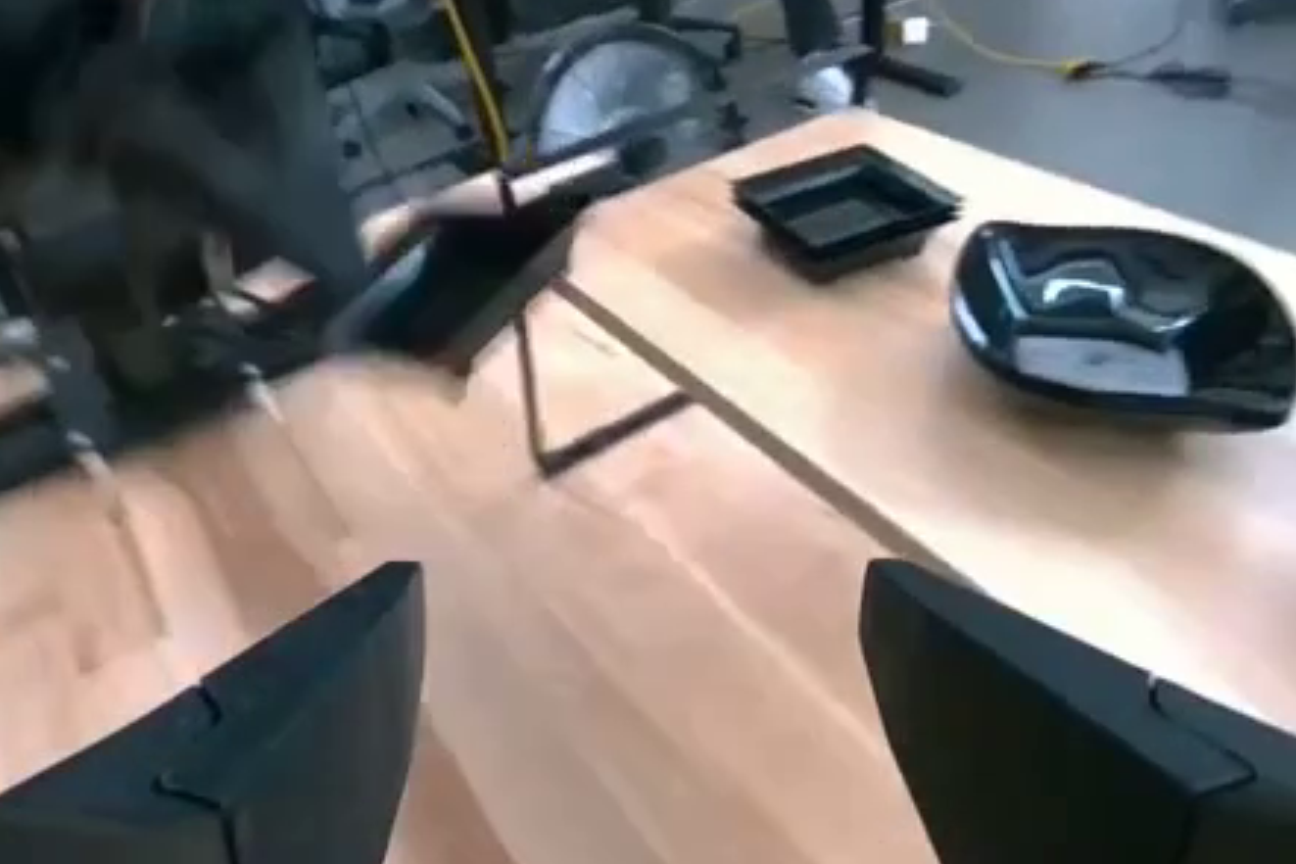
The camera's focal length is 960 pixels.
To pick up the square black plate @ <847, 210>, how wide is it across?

around 6.2 cm

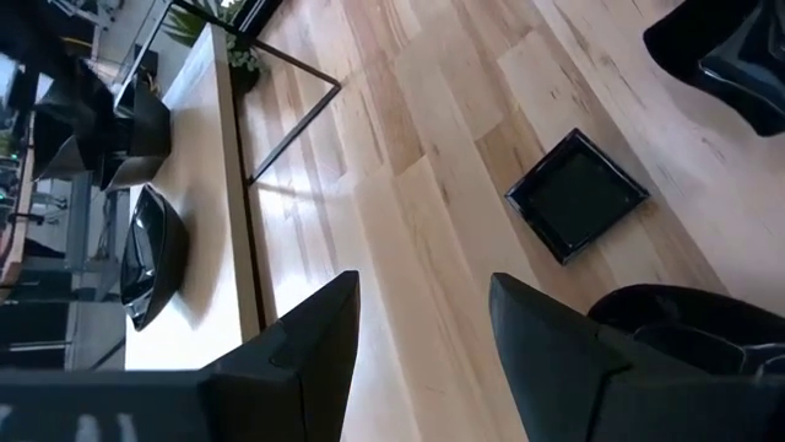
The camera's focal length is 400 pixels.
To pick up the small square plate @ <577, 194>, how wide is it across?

around 6.6 cm

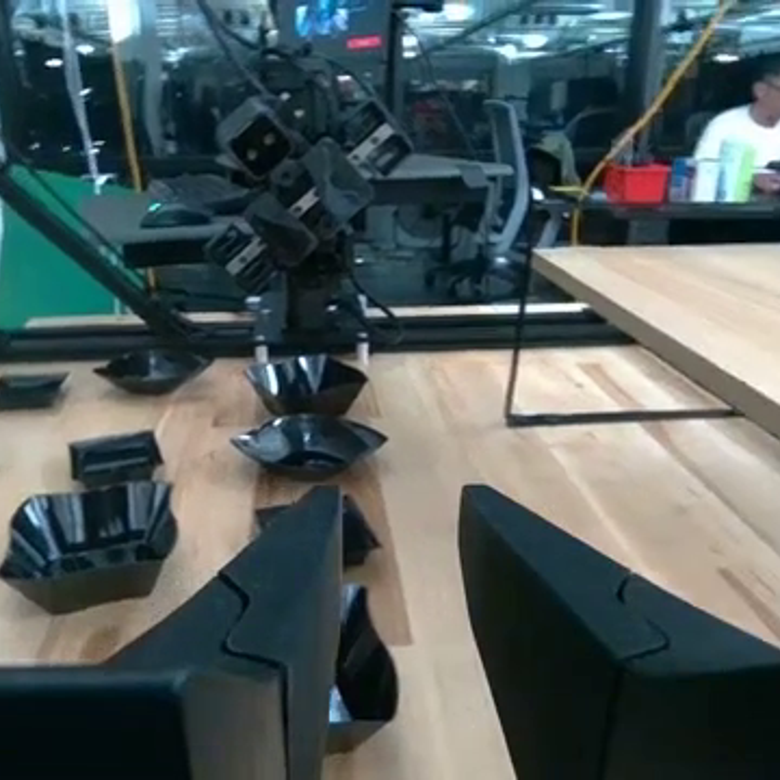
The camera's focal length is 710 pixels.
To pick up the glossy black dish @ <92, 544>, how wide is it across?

around 8.6 cm

